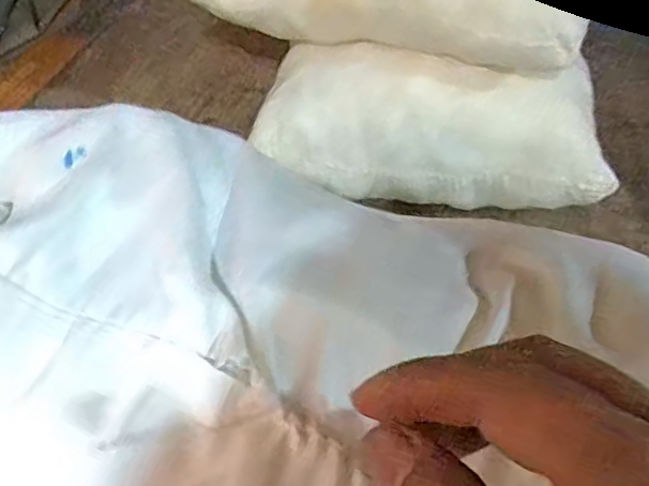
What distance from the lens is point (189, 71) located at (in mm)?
1285

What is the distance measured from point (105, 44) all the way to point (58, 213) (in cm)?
122.2

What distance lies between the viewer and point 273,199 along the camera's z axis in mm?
332

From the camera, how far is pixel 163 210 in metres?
0.302

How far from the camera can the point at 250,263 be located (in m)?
0.291

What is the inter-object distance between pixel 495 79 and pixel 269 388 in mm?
735

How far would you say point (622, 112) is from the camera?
1.037 metres

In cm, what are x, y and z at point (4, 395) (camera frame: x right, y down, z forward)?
(-11.2, 5.4, 23.5)

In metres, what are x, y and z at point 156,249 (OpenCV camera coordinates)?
(-0.072, 0.003, 0.287)

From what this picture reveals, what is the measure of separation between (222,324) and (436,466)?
0.120 m

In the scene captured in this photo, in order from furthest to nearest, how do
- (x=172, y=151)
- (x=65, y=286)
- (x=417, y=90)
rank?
(x=417, y=90), (x=172, y=151), (x=65, y=286)

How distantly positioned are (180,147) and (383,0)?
0.627m

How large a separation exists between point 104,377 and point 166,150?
12.8 centimetres

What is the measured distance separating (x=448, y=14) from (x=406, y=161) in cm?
19.4

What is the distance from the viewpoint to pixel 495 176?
35.04 inches

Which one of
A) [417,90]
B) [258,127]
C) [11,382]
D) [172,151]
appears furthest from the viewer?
[258,127]

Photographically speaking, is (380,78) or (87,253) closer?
(87,253)

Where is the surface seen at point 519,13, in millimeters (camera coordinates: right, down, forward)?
(240, -282, 823)

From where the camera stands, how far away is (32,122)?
0.337m

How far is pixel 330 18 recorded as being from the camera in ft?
3.033

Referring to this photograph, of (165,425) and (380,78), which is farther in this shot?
(380,78)

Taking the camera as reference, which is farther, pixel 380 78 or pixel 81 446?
pixel 380 78

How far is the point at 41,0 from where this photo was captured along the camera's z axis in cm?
147.7
